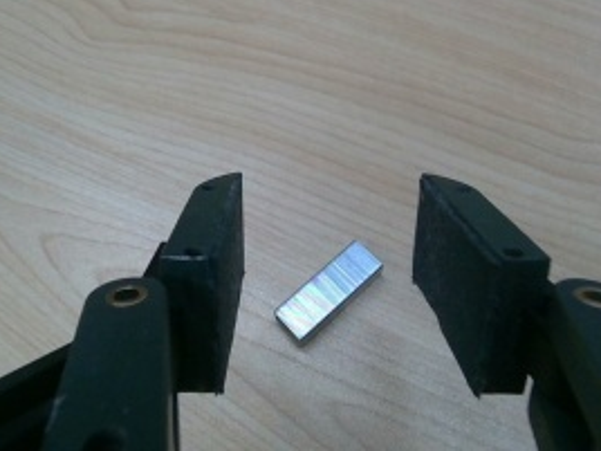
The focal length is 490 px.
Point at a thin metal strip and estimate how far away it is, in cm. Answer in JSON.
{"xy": [317, 301], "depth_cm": 14.9}
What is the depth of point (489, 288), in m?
0.071
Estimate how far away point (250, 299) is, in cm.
15.9
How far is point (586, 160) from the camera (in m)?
0.177
